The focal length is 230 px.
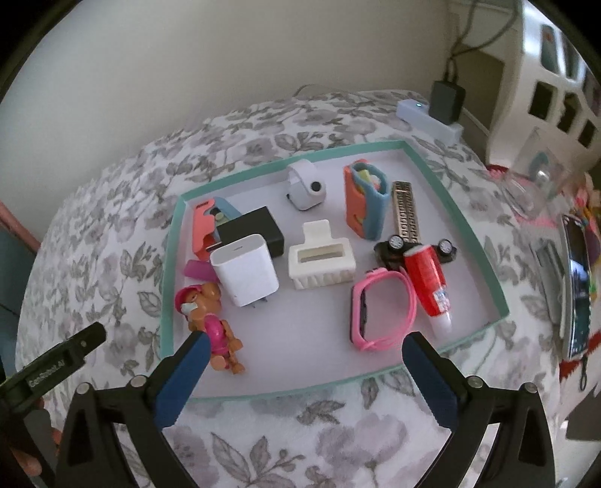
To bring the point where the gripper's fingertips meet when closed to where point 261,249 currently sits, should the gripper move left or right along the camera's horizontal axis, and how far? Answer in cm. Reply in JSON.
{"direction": "left", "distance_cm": 3.2}

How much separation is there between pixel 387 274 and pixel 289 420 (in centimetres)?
14.0

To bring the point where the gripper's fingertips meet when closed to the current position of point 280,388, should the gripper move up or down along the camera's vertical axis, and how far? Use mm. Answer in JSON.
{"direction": "down", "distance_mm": 63}

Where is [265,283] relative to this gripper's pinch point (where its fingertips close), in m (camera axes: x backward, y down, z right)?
(-0.048, -0.022, -0.031)

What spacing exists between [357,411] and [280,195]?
23.2cm

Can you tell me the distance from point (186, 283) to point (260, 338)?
0.104 metres

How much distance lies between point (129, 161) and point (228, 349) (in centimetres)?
59.0

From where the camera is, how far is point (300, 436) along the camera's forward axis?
14.6cm

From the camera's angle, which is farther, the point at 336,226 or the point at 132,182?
the point at 132,182

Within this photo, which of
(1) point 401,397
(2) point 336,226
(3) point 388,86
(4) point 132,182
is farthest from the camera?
(3) point 388,86

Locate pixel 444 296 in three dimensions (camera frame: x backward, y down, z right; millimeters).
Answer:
(-149, 24, 104)

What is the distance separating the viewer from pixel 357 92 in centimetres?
38.8

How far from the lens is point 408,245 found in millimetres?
171

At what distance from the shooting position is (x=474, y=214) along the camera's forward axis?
0.214 m

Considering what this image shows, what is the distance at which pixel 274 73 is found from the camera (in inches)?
14.94

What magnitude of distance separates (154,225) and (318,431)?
1.072 feet

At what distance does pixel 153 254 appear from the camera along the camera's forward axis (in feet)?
0.849

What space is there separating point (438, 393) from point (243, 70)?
0.592 m

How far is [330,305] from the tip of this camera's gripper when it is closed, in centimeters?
6.6

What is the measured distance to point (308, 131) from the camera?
0.321m

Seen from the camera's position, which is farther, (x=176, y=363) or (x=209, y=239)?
(x=209, y=239)

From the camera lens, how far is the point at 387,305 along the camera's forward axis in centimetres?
18.4

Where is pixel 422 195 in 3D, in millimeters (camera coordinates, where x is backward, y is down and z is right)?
(-232, -80, 134)

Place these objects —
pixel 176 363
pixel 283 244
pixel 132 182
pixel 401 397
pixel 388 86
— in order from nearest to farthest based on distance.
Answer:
pixel 176 363 → pixel 401 397 → pixel 283 244 → pixel 132 182 → pixel 388 86

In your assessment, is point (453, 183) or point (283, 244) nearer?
point (283, 244)

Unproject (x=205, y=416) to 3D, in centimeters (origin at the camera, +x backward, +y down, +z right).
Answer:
(-16.1, 13.5, -8.9)

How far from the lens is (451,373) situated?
67mm
